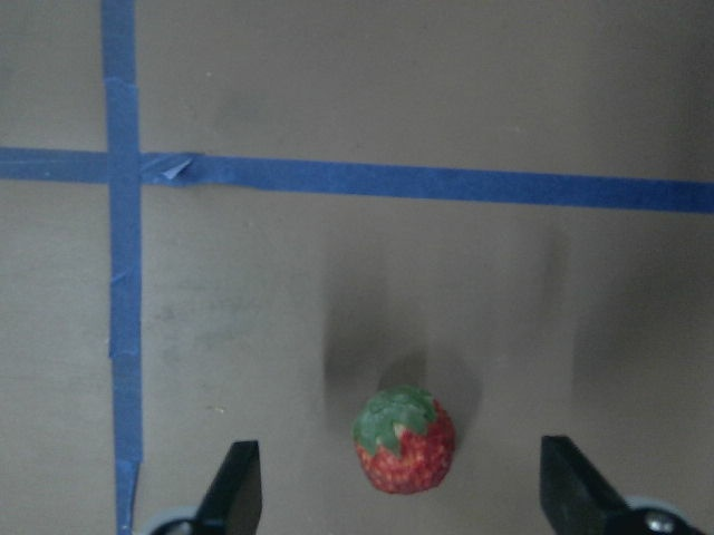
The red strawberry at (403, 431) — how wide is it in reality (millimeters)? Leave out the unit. 31
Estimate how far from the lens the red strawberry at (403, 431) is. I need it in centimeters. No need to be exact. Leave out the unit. 15
